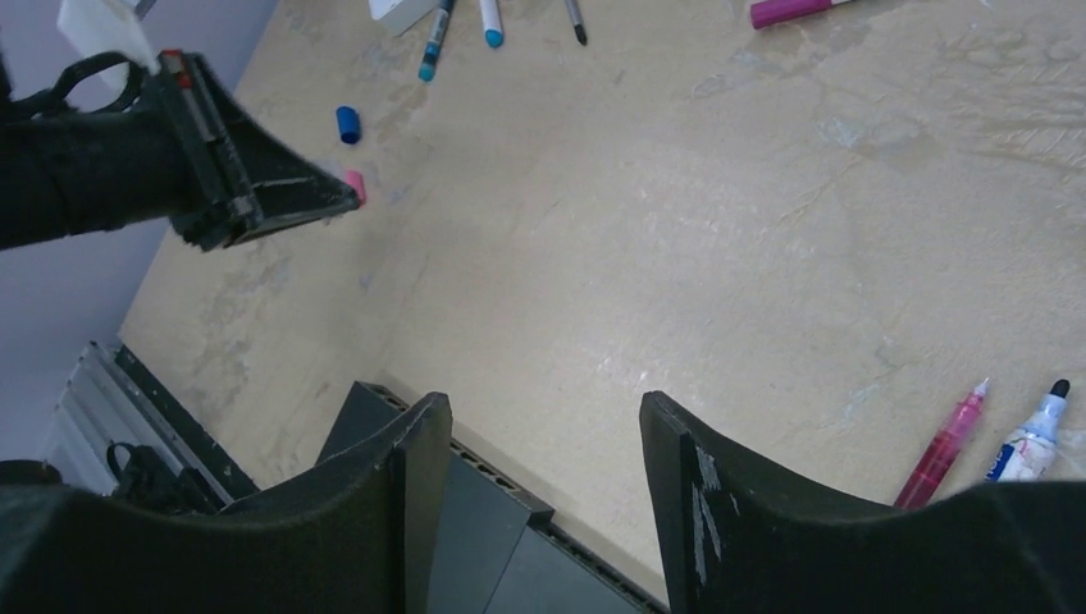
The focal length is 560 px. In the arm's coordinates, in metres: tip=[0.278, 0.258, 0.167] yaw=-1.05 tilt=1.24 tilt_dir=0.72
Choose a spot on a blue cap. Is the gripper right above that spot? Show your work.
Blue cap: pixel (348, 120)
Spot straight below the gripper: (702, 466)
Error right in the image ≈ -0.260 m
Error up in the image ≈ 0.294 m
Image right, in the arm's axes = (cos(yaw), sin(yaw)) = (cos(-1.05), sin(-1.05)) = (0.498, -0.867)
Image up, in the arm's axes = (-sin(yaw), cos(yaw)) = (0.867, 0.498)
Move = error right × image right + error up × image up = -0.260 × (0.498, -0.867) + 0.294 × (0.867, 0.498) = (0.125, 0.372) m
New position = tip + move = (0.278, 0.258) + (0.125, 0.372) = (0.403, 0.630) m
Distance to move = √(0.125² + 0.372²) = 0.392 m
Lined up (within 0.02 m)? 0.392 ≥ 0.02, so no
